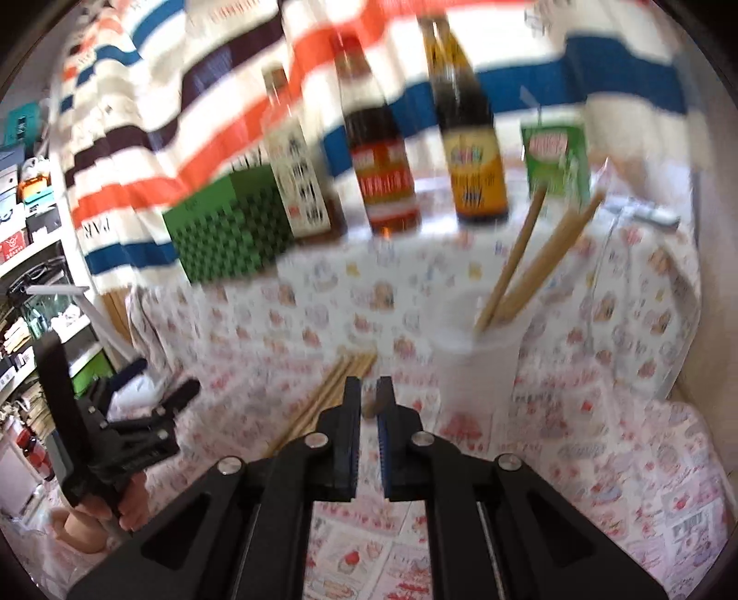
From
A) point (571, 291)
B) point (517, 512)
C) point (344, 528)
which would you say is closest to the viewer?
point (517, 512)

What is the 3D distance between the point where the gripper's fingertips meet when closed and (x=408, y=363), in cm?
21.6

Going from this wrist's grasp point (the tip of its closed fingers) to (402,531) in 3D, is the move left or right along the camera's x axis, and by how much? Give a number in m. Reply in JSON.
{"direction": "right", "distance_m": 0.025}

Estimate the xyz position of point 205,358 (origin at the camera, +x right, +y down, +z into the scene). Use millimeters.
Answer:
(-321, 92, 488)

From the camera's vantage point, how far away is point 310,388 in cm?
33.8

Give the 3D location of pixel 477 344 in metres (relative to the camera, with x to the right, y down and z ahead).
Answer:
(0.080, 0.023, 0.192)

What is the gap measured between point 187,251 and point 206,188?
114 mm

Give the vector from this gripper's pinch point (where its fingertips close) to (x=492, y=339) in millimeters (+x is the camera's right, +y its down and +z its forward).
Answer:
(89, -16, 60)

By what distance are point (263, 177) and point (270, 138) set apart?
0.053 meters

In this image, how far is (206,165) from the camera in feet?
1.193

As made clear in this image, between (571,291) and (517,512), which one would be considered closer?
(517,512)

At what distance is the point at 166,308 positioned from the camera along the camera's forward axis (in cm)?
49.7

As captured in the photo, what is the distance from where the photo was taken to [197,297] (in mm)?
427

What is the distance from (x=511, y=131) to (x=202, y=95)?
0.423 metres

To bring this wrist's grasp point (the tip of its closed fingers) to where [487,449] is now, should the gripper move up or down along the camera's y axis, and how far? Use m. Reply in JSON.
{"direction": "down", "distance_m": 0.081}

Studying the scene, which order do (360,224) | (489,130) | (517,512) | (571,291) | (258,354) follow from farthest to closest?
1. (258,354)
2. (360,224)
3. (571,291)
4. (489,130)
5. (517,512)

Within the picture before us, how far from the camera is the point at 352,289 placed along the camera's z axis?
1.071ft

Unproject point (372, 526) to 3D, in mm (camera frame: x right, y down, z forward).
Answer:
(4, 161, 168)

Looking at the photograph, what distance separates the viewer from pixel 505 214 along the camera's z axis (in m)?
0.251

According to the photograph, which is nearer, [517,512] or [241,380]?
[517,512]

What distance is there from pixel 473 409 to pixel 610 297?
19.8 cm

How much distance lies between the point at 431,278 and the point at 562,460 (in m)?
0.220

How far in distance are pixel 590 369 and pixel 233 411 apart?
427 millimetres

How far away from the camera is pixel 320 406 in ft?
0.994

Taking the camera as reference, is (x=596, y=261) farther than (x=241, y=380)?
No

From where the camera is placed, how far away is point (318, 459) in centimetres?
7.3

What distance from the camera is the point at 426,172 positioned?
11.57 inches
